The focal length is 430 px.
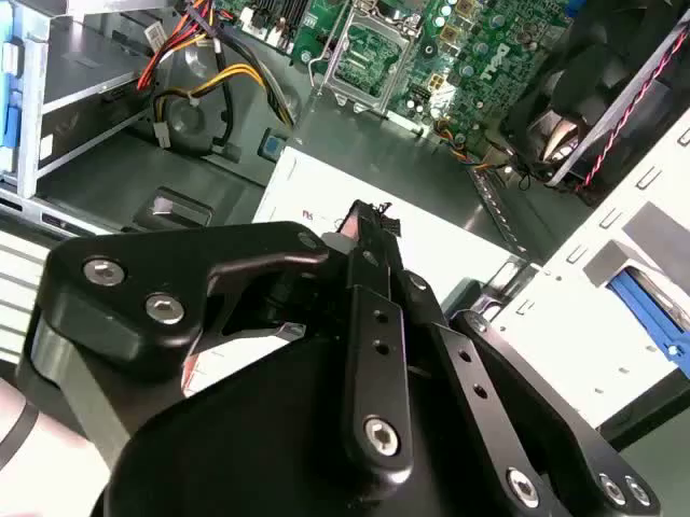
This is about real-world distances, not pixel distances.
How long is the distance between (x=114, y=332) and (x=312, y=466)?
0.121 ft

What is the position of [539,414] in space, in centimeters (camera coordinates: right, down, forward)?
(4.4, 3.6, 9.5)

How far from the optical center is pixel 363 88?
1.024 ft

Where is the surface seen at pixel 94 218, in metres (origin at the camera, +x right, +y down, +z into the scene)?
(-0.129, -0.020, 0.219)

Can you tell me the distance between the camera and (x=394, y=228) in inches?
6.11

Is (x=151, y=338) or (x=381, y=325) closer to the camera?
(x=151, y=338)

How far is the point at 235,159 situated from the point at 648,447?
2.107 m

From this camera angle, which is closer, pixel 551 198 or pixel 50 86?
pixel 50 86

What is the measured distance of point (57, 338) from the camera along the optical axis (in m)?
0.071

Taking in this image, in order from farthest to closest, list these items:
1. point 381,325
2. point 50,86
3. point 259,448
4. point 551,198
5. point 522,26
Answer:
1. point 522,26
2. point 551,198
3. point 50,86
4. point 381,325
5. point 259,448

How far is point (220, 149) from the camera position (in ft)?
1.153

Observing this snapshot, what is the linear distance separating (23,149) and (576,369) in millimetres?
538

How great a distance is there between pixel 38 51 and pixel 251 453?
195 millimetres

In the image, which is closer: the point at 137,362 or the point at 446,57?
the point at 137,362

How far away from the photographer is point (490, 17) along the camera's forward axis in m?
0.284

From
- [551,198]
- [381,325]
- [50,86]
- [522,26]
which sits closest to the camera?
[381,325]

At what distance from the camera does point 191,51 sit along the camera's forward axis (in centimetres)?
31.2

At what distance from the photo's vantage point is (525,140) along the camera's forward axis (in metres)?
0.252

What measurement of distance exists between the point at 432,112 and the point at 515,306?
0.547 ft

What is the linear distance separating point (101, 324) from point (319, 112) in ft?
0.731

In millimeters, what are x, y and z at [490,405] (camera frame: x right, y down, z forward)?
(28, 28, 80)

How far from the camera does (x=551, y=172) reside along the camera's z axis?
0.660 ft

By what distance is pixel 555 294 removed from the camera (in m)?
0.428
